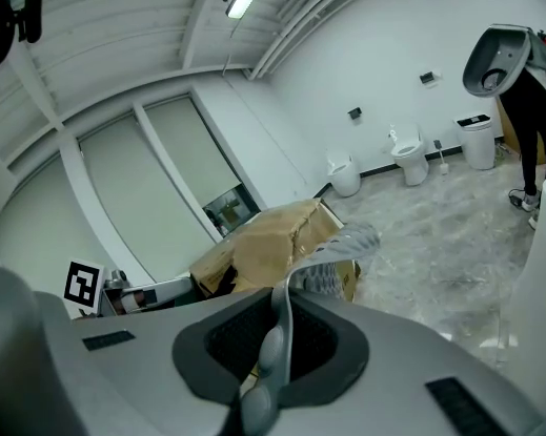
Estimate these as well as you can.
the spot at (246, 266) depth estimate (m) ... 0.91
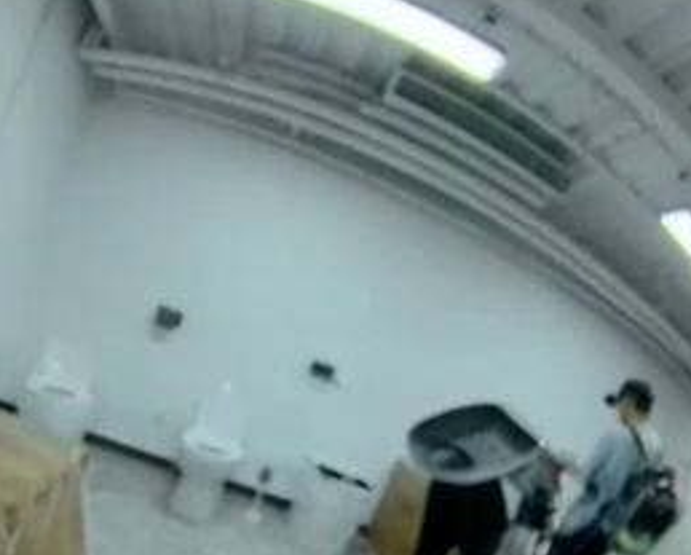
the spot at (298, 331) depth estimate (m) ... 2.67
